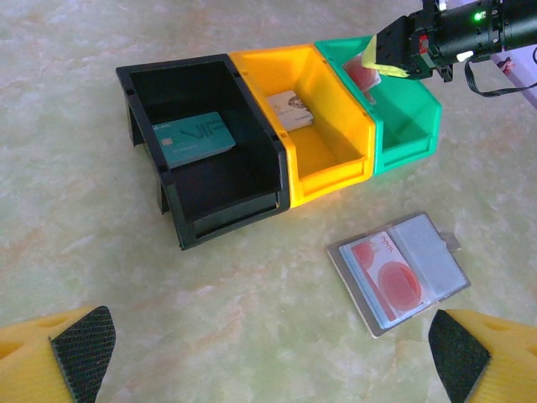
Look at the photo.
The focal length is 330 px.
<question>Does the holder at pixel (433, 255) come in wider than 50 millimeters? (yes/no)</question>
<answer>yes</answer>
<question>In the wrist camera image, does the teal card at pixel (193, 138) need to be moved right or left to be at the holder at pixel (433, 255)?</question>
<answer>right</answer>
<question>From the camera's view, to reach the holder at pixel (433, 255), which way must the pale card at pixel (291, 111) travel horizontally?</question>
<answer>right</answer>
